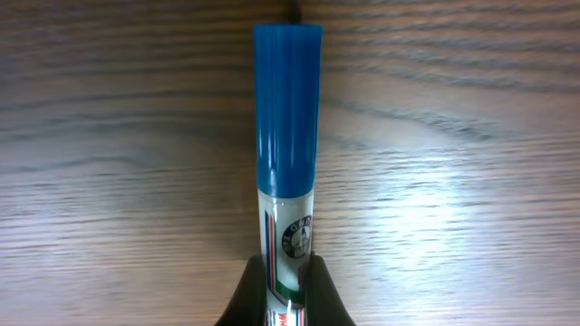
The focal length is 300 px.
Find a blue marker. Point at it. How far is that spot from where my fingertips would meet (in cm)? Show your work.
Where the fingertips would meet: at (286, 269), depth ≈ 9.5 cm
Blue marker: at (288, 42), depth ≈ 6.0 cm
Ahead = object depth - fingertip depth = 6.0 - 9.5 = -3.5 cm
Right of the fingertips ≈ 0.0 cm
Down from the fingertips ≈ -5.9 cm
Distance = √(ahead² + right² + down²) = √((-3.5)² + 0.0² + (-5.9)²) = 6.9 cm
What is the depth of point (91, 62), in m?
0.07
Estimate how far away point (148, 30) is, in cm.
7.1
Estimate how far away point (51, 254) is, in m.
0.10
